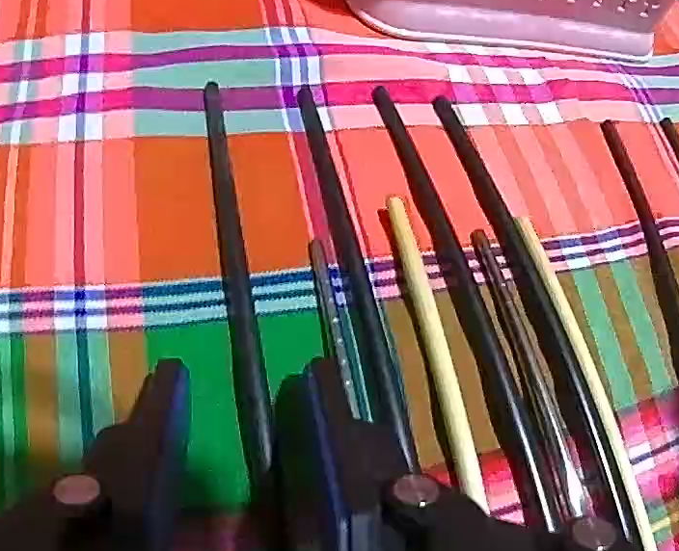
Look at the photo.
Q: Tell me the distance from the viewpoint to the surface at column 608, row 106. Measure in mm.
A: ~199 mm
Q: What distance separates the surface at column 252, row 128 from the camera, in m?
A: ~0.157 m
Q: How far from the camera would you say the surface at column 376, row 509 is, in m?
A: ~0.077 m
